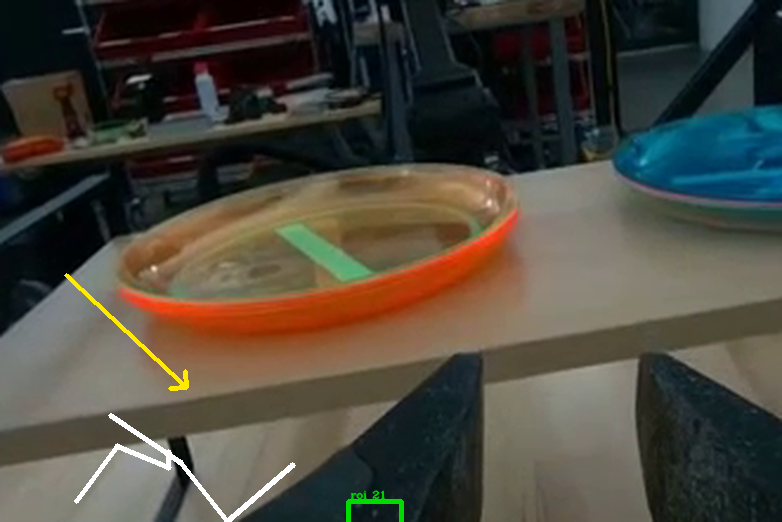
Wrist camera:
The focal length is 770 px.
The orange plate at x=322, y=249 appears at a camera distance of 31.3 centimeters.
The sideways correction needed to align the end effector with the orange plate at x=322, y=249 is 8.5 centimeters left.
